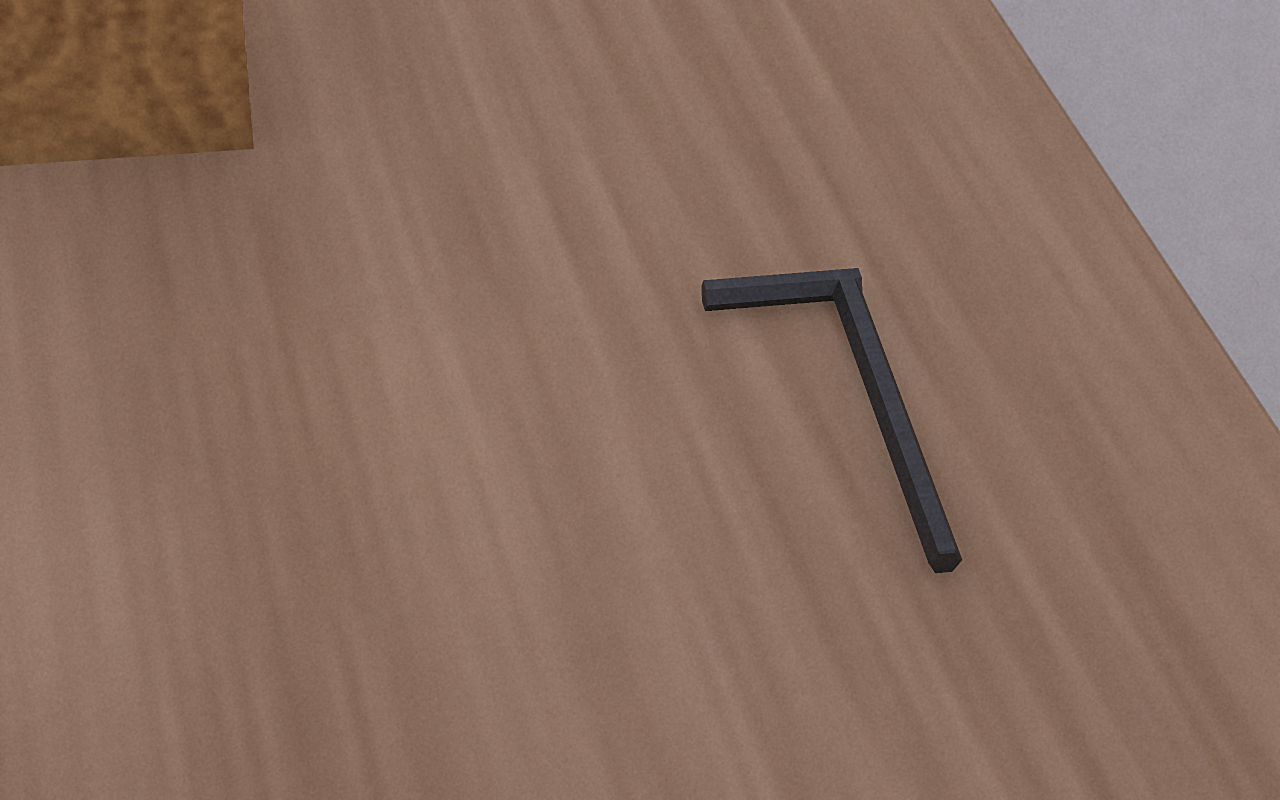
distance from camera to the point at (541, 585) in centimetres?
From the lens, the point at (541, 585) is about 35.1 cm away.
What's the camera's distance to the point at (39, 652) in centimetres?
Along the camera's viewing axis, the point at (39, 652) is 33.9 cm out.
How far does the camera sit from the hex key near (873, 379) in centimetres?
Looking through the camera, the hex key near (873, 379) is about 38.0 cm away.
